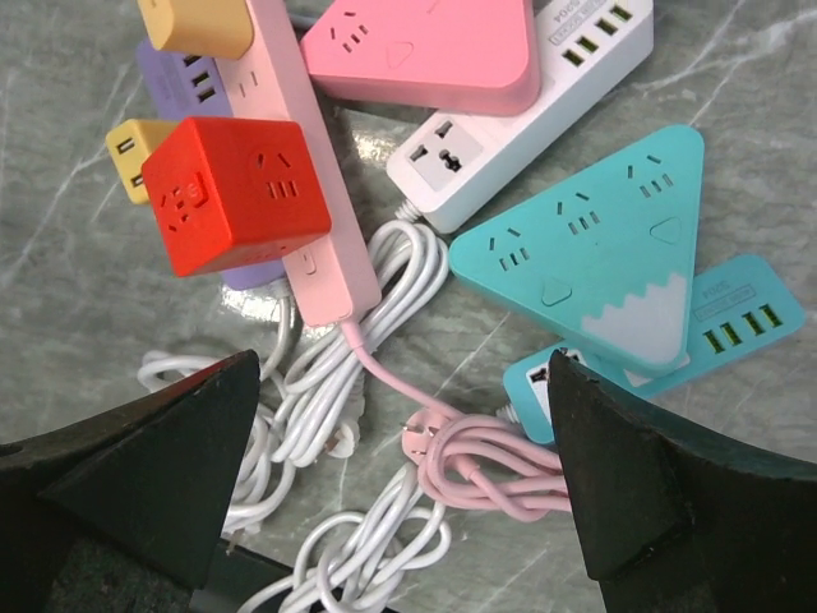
- Estimate the red cube socket's position minus the fingertip point, component-wise along the camera axes x right, y forward, z up, in cm.
= (-7.4, 6.6, 6.8)
- Estimate the position of the white adapter with respect to the gripper's fingertips: three numbers x, y, z in cm, camera axes x right, y forward, z up.
= (2.9, 12.1, 9.7)
- From the gripper's fingertips, what is the position of the pink power strip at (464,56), in cm? Axes: x right, y forward, z up.
= (2.8, 9.5, 13.9)
- Determine the vector, in cm, from the camera's origin to the plug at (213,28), with components along x right, y forward, z up.
= (-9.9, 24.1, 13.4)
